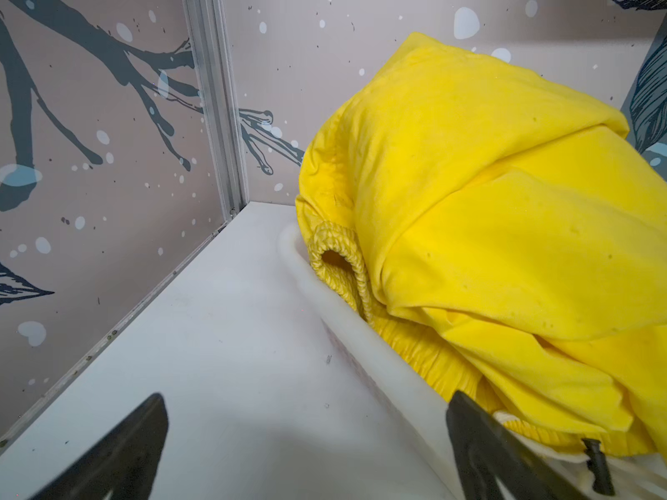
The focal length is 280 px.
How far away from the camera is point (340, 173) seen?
0.207 m

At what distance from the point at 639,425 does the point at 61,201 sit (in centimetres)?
45.6

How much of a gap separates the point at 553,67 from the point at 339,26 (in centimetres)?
27.8

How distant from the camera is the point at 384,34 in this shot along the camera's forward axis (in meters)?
0.384

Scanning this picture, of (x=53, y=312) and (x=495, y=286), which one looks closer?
(x=495, y=286)

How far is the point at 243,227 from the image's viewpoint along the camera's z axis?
1.373 ft

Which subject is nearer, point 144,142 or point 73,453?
point 73,453

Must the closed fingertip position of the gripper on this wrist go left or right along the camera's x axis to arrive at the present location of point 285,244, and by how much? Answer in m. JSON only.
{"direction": "left", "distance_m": 0.026}

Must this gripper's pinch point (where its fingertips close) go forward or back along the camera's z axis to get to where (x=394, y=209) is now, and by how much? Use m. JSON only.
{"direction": "forward", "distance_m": 0.055}

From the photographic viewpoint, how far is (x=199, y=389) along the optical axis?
0.713ft

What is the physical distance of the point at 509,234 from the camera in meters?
0.142

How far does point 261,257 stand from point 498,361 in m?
0.281

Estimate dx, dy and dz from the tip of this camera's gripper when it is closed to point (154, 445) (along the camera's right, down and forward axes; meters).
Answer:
(-0.045, 0.008, -0.011)

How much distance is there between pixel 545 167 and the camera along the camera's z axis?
0.508ft

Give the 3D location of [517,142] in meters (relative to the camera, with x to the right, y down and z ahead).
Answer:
(0.089, -0.050, 0.147)

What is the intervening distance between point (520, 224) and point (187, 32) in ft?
1.518

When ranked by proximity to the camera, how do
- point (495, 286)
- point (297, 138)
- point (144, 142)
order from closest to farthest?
point (495, 286), point (144, 142), point (297, 138)

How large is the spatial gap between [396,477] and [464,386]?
6.8cm

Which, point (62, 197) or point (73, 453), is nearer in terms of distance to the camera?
point (73, 453)

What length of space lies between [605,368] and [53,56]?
0.439 meters

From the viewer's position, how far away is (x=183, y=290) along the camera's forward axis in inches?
12.02

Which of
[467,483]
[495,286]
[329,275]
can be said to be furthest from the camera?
[329,275]

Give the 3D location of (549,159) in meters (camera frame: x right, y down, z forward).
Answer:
(0.109, -0.043, 0.155)

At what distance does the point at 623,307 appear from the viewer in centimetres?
13.5

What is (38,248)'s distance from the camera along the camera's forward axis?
0.231 metres

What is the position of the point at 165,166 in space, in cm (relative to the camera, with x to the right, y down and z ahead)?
(-23.4, -10.9, 36.6)

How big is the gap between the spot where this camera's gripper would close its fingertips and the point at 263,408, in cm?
13.9
